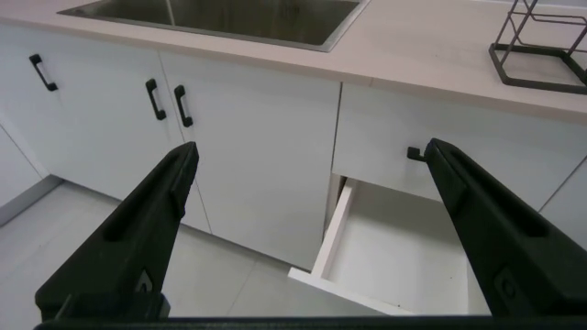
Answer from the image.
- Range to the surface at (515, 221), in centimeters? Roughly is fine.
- Roughly 9 centimeters.
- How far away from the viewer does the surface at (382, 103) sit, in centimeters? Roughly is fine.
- It's 51 centimeters away.
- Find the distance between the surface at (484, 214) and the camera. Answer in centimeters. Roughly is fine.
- Close to 9 centimeters.
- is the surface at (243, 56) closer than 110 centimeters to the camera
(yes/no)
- yes
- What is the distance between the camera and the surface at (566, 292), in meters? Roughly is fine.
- Roughly 0.07 meters from the viewpoint.
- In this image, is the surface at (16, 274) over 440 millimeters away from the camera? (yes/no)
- yes
